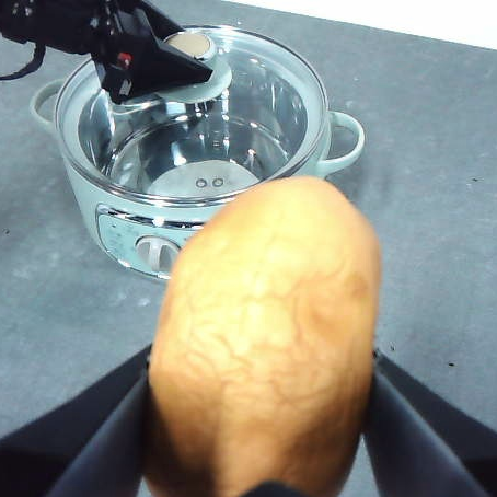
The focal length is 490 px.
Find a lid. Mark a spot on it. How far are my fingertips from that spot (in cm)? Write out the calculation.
Where the fingertips would meet: pixel (264, 356), depth ~ 13.4 cm
Lid: pixel (174, 148), depth ~ 55.2 cm
Forward = object depth - fingertip depth = 55.2 - 13.4 = 41.8 cm
Right of the fingertips ~ -10.1 cm
Down from the fingertips ~ -15.2 cm
Distance = sqrt(forward**2 + right**2 + down**2) = sqrt(41.8**2 + (-10.1)**2 + (-15.2)**2) = 45.6 cm
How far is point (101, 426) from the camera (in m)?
0.088
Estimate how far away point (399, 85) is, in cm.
68.1
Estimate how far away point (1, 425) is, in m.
0.408
